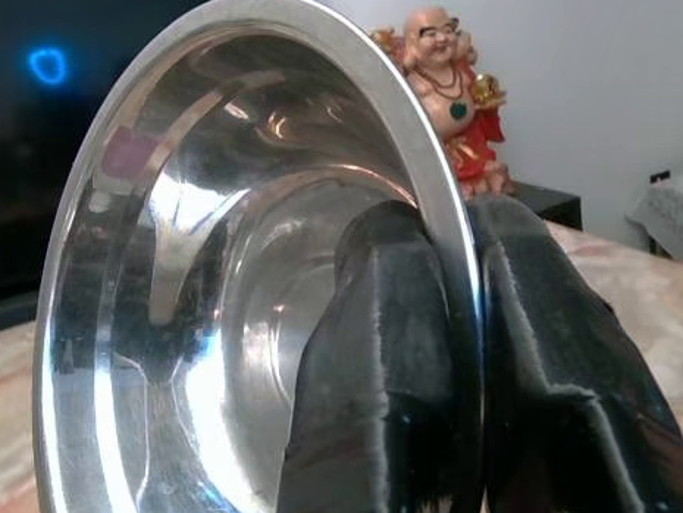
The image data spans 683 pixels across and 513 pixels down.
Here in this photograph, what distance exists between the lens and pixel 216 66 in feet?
0.435

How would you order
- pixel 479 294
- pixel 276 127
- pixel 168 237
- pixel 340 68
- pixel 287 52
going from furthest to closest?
1. pixel 168 237
2. pixel 276 127
3. pixel 287 52
4. pixel 340 68
5. pixel 479 294

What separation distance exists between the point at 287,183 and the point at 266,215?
0.037ft

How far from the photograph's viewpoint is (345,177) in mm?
140

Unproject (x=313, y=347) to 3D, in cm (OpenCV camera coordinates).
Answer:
(-0.3, 1.0, 6.7)

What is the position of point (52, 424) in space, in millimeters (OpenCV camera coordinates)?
(-77, 45, 159)

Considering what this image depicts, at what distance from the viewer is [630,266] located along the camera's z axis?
56.2cm

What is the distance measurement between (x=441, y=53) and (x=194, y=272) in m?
1.228

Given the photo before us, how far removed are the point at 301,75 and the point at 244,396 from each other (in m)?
0.086

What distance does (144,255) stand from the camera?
16.9 centimetres

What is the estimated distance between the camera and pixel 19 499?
419 mm

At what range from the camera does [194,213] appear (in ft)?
0.538

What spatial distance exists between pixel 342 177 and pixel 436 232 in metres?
0.070

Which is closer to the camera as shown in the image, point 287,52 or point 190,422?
point 287,52

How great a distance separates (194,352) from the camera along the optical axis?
167mm

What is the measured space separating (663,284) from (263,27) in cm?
51.4

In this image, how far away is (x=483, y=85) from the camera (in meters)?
1.302

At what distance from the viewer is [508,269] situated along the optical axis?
67mm

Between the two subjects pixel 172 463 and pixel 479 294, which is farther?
pixel 172 463

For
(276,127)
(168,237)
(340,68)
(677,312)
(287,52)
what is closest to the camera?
(340,68)

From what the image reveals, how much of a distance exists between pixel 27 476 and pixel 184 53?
422 millimetres

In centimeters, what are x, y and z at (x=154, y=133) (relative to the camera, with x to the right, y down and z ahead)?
(-4.9, -3.2, 15.3)

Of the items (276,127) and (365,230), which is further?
(276,127)
